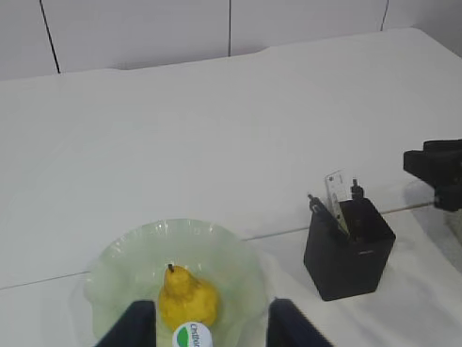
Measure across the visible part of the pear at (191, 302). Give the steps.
Real span ≈ 7.0 cm
Edges: (159, 294), (217, 309)
Apparent span = √((217 - 159)² + (309 - 294)²) = 60 px
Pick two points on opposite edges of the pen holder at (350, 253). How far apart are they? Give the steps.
Real span ≈ 12.0 cm
Edges: (307, 267), (392, 232)
Apparent span = √((392 - 307)² + (267 - 232)²) = 92 px
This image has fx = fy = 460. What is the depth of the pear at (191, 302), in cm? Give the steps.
Depth = focal length × real span / apparent span = 460 × 7.0 / 60 = 53.7 cm
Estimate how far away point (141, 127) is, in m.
0.90
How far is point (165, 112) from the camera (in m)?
0.93
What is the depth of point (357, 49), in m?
1.11
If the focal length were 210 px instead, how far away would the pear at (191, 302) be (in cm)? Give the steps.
Depth = focal length × real span / apparent span = 210 × 7.0 / 60 = 24.5 cm
